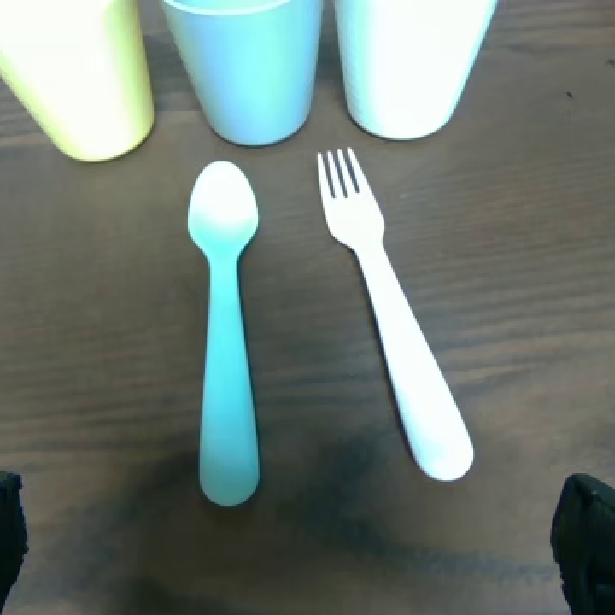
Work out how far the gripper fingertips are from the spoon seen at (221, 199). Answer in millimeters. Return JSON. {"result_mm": 193}
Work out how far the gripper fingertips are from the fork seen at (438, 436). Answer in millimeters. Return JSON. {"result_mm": 125}
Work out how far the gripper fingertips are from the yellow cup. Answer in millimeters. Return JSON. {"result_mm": 214}
